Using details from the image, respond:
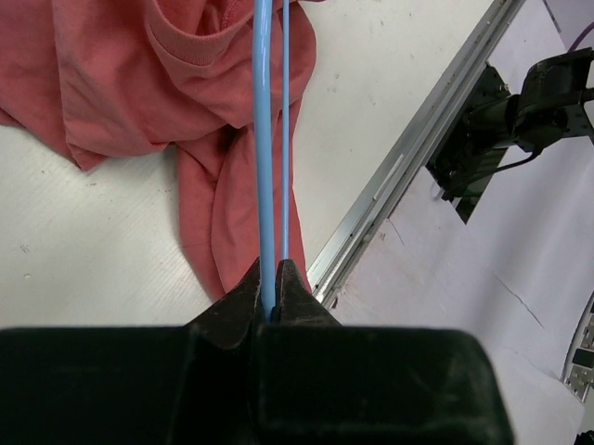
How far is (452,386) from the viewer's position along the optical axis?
31 millimetres

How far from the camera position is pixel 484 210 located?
0.529 meters

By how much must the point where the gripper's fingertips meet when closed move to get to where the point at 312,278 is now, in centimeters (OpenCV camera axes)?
(2.9, 3.8, 23.4)

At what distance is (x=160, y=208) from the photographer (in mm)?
308

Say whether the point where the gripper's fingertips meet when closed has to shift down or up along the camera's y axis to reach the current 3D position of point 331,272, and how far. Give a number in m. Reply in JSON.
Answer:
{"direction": "down", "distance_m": 0.033}

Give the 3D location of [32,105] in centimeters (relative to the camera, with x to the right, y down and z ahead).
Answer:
(-17.9, -8.4, 25.1)

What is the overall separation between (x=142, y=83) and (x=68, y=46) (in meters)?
0.043

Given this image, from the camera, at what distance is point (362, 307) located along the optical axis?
413 mm

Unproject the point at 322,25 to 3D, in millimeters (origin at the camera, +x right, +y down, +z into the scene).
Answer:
(35, -214, 386)

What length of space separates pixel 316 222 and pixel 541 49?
52.3 cm

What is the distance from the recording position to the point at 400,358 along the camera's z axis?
0.107ft

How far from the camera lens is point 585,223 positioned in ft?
2.203

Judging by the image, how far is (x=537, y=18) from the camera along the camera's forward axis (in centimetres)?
58.3

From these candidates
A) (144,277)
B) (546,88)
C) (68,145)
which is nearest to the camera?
(68,145)

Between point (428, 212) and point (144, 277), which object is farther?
point (428, 212)

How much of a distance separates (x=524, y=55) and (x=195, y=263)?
0.599m

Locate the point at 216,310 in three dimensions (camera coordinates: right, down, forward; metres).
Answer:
(-0.019, 0.021, 0.092)

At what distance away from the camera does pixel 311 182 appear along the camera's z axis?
380 millimetres

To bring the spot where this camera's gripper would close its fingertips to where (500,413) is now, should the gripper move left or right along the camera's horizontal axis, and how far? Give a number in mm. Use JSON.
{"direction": "right", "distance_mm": 24}

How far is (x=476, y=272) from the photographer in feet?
1.705

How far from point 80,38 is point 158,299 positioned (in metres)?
0.198

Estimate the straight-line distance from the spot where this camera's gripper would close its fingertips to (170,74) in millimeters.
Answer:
141

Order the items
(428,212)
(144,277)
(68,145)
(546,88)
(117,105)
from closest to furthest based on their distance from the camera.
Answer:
(117,105), (68,145), (144,277), (546,88), (428,212)

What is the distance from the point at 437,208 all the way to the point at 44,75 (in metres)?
0.433

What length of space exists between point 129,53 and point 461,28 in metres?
0.467

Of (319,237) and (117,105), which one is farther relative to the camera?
(319,237)
